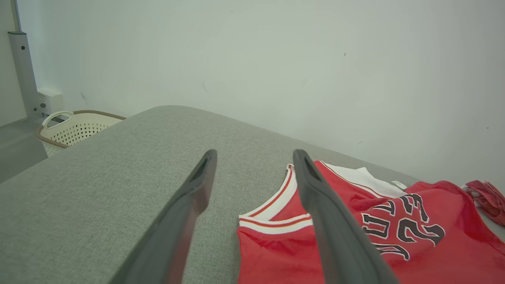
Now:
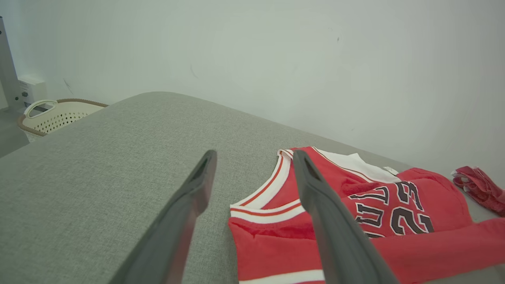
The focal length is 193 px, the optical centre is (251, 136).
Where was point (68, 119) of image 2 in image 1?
[83, 129]
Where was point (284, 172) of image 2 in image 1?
[292, 186]
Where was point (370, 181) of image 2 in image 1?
[379, 197]
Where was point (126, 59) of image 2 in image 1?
[140, 73]
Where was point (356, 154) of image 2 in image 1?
[364, 168]
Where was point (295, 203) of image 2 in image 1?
[303, 217]
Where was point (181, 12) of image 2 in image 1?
[193, 30]
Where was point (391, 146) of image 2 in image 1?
[400, 159]
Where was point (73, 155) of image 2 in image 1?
[93, 168]
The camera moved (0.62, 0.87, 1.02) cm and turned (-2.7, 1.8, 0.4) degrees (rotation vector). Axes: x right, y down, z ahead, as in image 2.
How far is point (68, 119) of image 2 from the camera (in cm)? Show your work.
Match in image 1: (83, 129)
Lens distortion: too large to triangulate
Estimated depth ≈ 64.1 cm
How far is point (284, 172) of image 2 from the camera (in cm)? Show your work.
Match in image 1: (292, 186)
Lens distortion: small
Without the rotation = (292, 186) rotated by (2.7, -1.8, -0.4) degrees = (286, 176)
Disparity in y = 176 − 172 = 4 px, too small to triangulate
Estimated depth ≈ 27.0 cm
